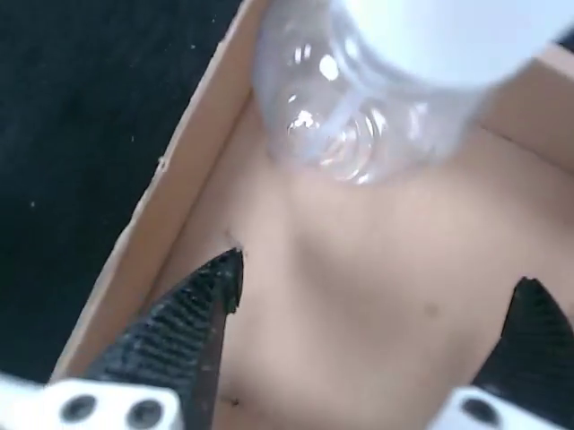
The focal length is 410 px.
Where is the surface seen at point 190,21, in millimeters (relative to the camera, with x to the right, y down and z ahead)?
(-34, -70, 151)

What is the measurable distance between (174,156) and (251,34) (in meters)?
0.045

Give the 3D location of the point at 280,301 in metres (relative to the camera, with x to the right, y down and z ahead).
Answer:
(-0.001, 0.035, 0.157)

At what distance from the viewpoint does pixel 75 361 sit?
0.113m

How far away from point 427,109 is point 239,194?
0.077 m

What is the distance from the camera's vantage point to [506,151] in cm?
15.2

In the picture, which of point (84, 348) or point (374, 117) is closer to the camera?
point (84, 348)

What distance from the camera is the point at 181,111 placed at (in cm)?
15.3

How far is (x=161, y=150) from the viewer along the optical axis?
15.3 cm

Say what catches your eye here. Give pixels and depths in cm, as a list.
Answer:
- bottle [350, 134]: 14.9 cm
- cardboard box [170, 193]: 12.5 cm

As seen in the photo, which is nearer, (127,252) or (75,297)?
(127,252)

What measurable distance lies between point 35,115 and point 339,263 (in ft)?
0.419

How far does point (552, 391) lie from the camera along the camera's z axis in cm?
7.5

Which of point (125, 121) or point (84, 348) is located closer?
point (84, 348)

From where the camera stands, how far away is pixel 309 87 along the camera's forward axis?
147mm

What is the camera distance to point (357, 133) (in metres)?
0.149

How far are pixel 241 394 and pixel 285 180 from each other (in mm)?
85

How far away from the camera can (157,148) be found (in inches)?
6.04
